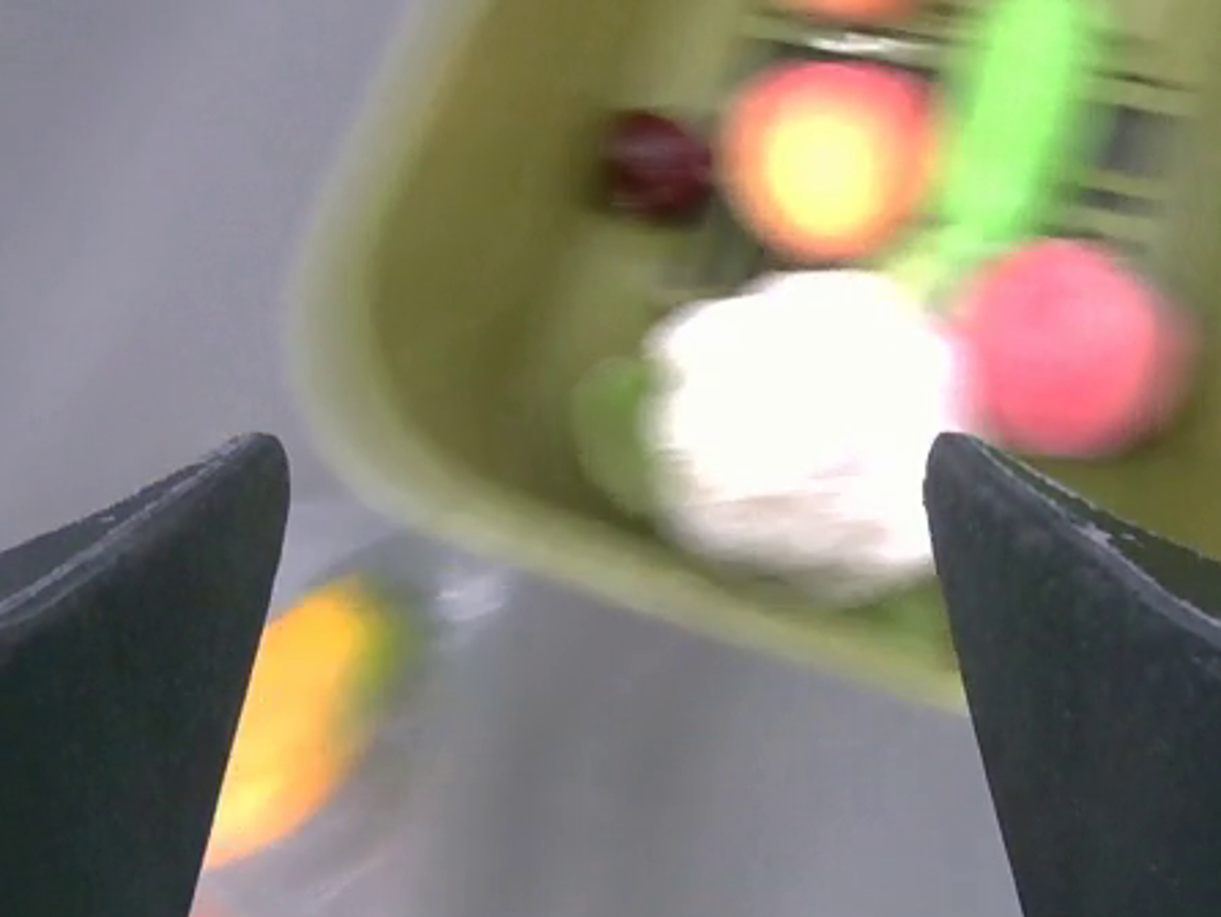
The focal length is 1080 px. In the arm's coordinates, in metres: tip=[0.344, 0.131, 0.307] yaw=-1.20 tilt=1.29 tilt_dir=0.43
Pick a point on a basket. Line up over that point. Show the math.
Basket: at (370, 384)
Going straight down, the gripper lands at: (705, 596)
Gap right in the image ≈ -0.097 m
Gap up in the image ≈ 0.065 m
Image right, in the arm's axes = (cos(yaw), sin(yaw)) = (cos(-1.20), sin(-1.20)) = (0.362, -0.932)
Image up, in the arm's axes = (-sin(yaw), cos(yaw)) = (0.932, 0.362)
Move = gap right * image right + gap up * image up = -0.097 * (0.362, -0.932) + 0.065 * (0.932, 0.362) = (0.025, 0.114) m
New position = tip + move = (0.344, 0.131) + (0.025, 0.114) = (0.369, 0.245) m
Length of the move = sqrt(0.025^2 + 0.114^2) = 0.117 m
Lined up before the move (within 0.02 m)? 0.117 >= 0.02, so no
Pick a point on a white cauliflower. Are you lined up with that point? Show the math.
White cauliflower: at (800, 422)
Going straight down, the gripper lands at: (705, 596)
Gap right in the image ≈ 0.025 m
Gap up in the image ≈ 0.065 m
Image right, in the arm's axes = (cos(yaw), sin(yaw)) = (cos(-1.20), sin(-1.20)) = (0.362, -0.932)
Image up, in the arm's axes = (-sin(yaw), cos(yaw)) = (0.932, 0.362)
Move = gap right * image right + gap up * image up = 0.025 * (0.362, -0.932) + 0.065 * (0.932, 0.362) = (0.070, 0.000) m
New position = tip + move = (0.344, 0.131) + (0.070, 0.000) = (0.414, 0.131) m
Length of the move = sqrt(0.070^2 + 0.000^2) = 0.070 m
Lined up (within 0.02 m)? 0.070 >= 0.02, so no
